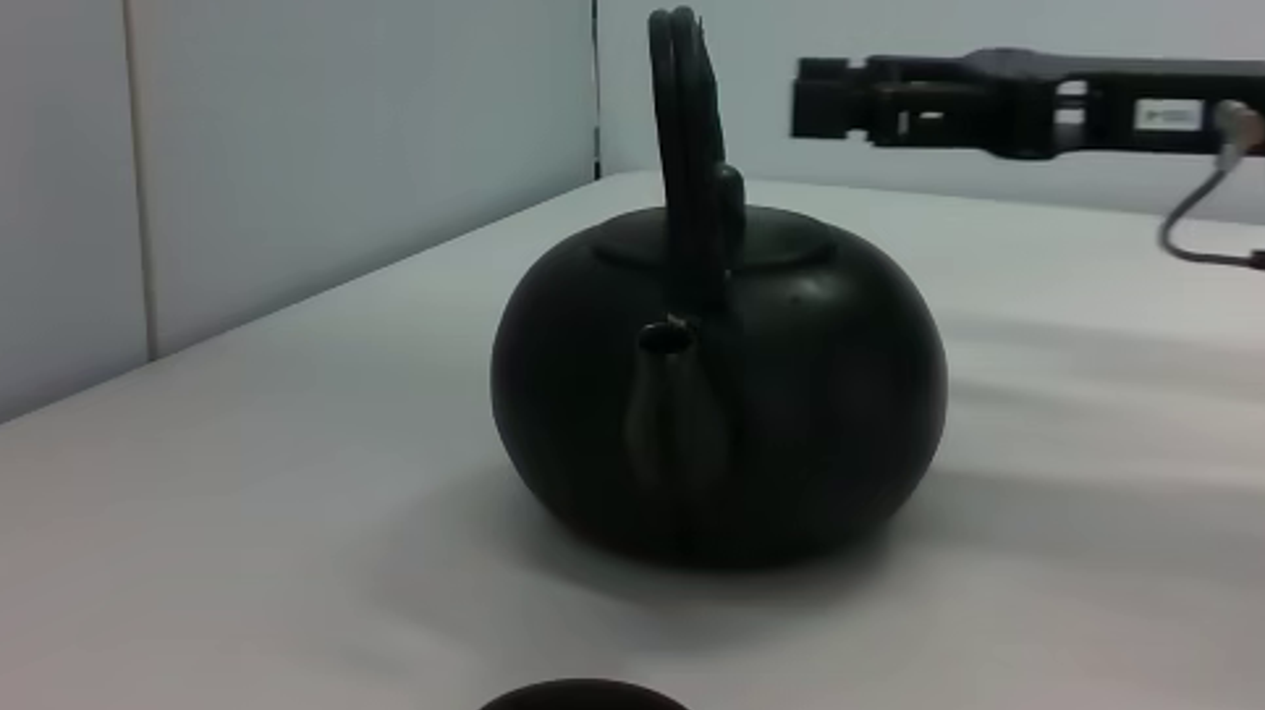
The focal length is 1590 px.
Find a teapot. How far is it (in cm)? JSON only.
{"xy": [721, 368], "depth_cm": 41.9}
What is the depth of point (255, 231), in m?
0.72
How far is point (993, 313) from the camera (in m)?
0.68
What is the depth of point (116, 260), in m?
0.65
